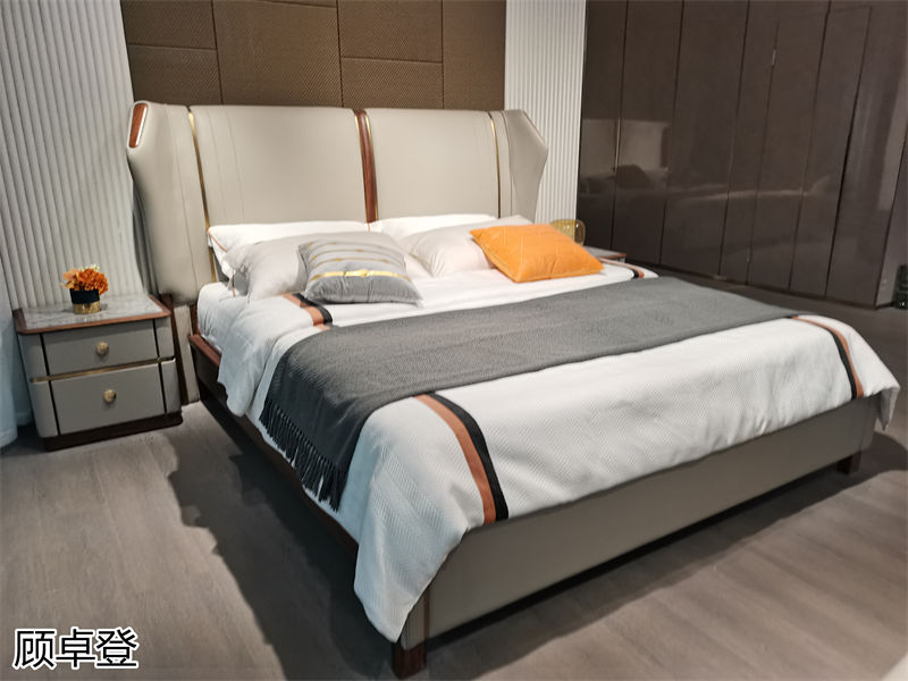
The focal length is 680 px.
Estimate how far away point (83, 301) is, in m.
2.828
